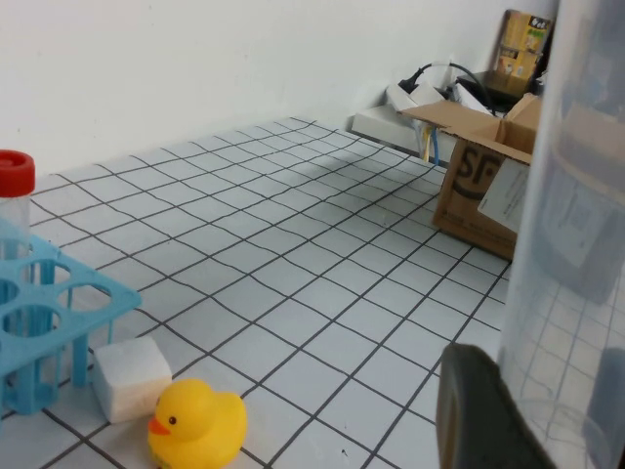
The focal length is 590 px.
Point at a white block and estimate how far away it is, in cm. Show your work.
Pixel: (131, 377)
Endpoints: (93, 391), (168, 366)
Span in the image = √((168 − 93)² + (391 − 366)²) = 79 px
Real span ≈ 4.2 cm
Distance = focal length × real span / span in the image = 590 × 4.2 / 79 = 31.4 cm
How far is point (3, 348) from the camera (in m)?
0.27
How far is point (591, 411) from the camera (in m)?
0.12
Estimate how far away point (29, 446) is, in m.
0.28
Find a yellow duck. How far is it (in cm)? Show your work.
Pixel: (197, 421)
Endpoints: (148, 424), (247, 424)
Span in the image = 247 − 148 = 99 px
Real span ≈ 5.0 cm
Distance = focal length × real span / span in the image = 590 × 5.0 / 99 = 29.8 cm
